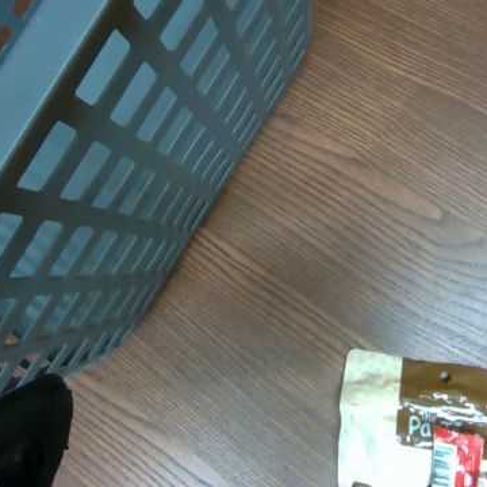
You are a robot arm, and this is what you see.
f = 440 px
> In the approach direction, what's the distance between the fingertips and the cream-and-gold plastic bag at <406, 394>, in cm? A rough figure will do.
18 cm
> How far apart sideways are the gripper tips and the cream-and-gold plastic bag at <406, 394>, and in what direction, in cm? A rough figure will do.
8 cm to the right
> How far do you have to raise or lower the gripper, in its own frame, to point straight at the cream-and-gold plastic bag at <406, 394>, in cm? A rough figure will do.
18 cm down
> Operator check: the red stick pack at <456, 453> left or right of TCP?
right
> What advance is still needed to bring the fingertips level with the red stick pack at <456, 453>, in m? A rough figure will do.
0.14 m
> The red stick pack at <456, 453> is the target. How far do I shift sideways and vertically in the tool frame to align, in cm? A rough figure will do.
11 cm to the right; 20 cm down
